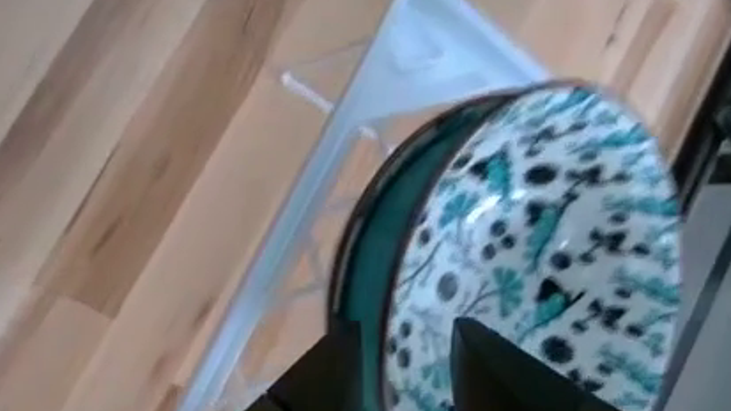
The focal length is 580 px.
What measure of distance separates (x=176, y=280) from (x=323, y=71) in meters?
0.146

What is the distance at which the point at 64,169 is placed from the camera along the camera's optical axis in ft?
0.950

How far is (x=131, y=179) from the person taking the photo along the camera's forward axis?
0.995 feet

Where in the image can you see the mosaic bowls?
(542, 279)

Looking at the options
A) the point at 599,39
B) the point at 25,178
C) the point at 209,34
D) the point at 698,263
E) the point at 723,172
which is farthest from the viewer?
the point at 698,263

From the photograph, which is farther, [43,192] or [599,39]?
[599,39]

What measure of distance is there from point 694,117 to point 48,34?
0.464m

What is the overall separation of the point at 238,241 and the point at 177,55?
0.105m

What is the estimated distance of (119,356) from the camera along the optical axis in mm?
305

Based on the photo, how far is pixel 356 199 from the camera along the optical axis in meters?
0.359

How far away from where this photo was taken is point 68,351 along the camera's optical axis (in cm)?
29.4

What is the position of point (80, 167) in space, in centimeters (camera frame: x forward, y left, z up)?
(29.3, 14.5, 1.9)

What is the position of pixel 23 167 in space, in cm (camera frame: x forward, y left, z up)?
(28.2, 16.8, 1.9)

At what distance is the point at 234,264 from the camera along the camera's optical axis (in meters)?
0.329

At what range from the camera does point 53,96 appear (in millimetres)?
286

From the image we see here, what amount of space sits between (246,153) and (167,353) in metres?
0.120

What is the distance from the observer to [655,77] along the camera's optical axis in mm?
455

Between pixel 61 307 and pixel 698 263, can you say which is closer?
pixel 61 307
